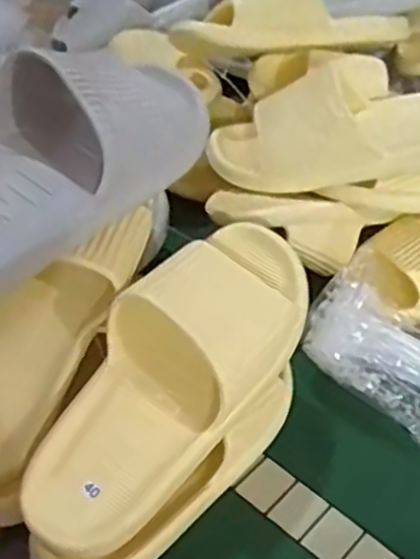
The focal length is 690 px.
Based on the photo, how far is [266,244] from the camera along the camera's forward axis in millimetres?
510

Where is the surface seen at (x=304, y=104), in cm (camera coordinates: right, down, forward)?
(8.4, -15.0, 62.8)

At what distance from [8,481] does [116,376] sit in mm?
101

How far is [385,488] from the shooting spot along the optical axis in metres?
0.490

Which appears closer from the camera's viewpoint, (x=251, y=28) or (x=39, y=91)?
(x=39, y=91)

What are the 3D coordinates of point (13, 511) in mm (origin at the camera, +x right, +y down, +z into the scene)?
(-130, 154, 447)

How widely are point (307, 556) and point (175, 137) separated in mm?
299

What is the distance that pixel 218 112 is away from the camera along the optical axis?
0.766m

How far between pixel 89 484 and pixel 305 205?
0.301 metres

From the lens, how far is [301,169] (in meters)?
0.601

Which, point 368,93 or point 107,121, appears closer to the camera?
point 107,121

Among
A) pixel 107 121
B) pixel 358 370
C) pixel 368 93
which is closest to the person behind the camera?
pixel 107 121

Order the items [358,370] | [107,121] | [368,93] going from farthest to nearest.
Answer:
[368,93] → [358,370] → [107,121]

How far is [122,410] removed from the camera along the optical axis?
0.451 meters

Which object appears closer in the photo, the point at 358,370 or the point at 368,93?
the point at 358,370

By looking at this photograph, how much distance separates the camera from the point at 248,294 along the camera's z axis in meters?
0.475

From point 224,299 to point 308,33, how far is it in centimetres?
36.4

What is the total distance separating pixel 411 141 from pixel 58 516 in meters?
0.420

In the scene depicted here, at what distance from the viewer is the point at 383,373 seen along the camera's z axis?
0.529 m

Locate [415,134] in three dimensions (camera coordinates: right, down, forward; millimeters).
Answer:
(178, -122, 605)

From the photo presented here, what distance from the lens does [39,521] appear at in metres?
0.417

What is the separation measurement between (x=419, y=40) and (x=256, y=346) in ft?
1.711

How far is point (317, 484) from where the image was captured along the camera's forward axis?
0.498 meters
